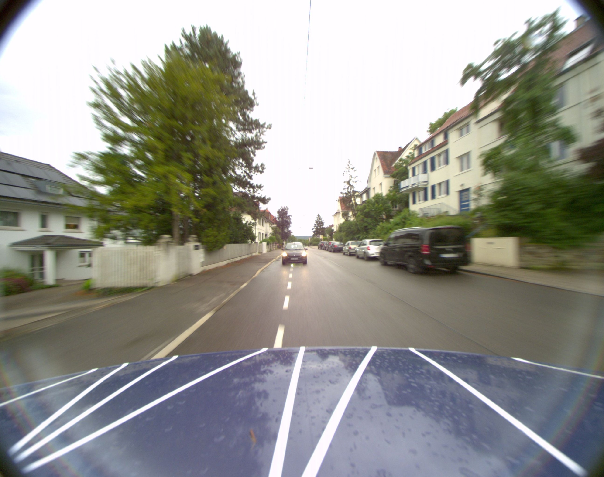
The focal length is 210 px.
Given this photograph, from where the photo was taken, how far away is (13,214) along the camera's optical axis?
48.7 ft

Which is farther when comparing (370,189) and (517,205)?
(370,189)

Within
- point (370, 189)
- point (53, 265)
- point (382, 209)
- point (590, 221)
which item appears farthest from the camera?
point (370, 189)

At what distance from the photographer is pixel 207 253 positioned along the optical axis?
10150 millimetres

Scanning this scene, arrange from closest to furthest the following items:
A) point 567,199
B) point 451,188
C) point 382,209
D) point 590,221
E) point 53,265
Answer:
point 567,199 → point 590,221 → point 53,265 → point 451,188 → point 382,209

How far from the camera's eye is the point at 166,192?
754 cm

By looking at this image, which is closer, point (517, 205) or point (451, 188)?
point (517, 205)

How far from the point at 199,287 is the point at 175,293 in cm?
106

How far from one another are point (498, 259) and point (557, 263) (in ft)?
5.48

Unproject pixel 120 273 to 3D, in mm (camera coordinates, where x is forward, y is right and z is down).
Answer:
(6711, -5771, 1025)

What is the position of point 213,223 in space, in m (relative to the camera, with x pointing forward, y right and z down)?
(9.89, -4.16, -0.79)

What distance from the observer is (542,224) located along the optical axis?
316 inches

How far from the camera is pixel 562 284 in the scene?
19.9ft

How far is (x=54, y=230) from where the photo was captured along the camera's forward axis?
16710mm

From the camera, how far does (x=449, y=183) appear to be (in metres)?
19.9

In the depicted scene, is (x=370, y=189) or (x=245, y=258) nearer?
(x=245, y=258)

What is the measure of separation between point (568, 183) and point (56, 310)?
1847cm

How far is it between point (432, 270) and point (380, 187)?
30180mm

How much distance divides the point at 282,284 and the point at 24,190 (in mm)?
22201

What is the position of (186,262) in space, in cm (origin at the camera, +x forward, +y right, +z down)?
(860, -474, 88)

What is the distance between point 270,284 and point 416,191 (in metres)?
22.8

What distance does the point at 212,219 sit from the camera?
9614 mm

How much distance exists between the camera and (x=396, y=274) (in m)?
9.18
